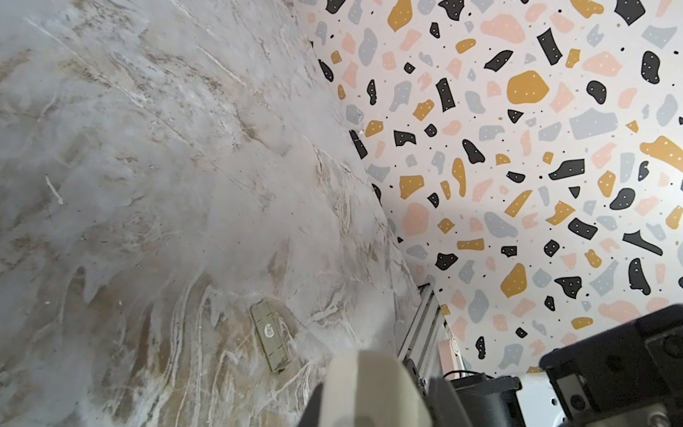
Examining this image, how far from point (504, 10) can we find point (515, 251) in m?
0.393

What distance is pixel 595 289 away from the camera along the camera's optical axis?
2.196 ft

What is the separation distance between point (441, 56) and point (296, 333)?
50.6cm

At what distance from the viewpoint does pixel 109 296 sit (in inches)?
10.71

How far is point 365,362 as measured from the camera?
2.99 inches

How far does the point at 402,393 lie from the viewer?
0.074m

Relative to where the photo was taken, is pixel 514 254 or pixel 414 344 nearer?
pixel 414 344

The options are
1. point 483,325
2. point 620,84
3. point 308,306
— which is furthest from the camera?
point 483,325

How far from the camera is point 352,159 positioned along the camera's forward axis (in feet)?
2.188

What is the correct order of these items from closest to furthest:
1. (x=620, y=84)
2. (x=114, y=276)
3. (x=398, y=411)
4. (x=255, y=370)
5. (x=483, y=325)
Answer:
1. (x=398, y=411)
2. (x=114, y=276)
3. (x=255, y=370)
4. (x=620, y=84)
5. (x=483, y=325)

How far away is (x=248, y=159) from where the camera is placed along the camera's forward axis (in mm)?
432

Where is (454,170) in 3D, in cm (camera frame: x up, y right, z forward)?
(7.3, 21.0, 71.1)

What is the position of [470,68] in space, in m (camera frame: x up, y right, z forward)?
(0.237, 0.229, 0.661)

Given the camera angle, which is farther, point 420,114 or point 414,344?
point 420,114

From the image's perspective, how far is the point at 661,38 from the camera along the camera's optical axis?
554 mm

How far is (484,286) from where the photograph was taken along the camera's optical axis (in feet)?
2.421

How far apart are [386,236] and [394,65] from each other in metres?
0.292

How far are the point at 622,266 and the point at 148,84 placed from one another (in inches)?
28.97

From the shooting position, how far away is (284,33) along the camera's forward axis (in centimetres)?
60.9

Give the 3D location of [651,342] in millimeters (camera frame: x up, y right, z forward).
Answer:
(-44, 114, 140)

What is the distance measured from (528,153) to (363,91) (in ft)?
1.039

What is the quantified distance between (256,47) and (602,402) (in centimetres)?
50.8

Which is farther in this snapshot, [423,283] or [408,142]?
[423,283]
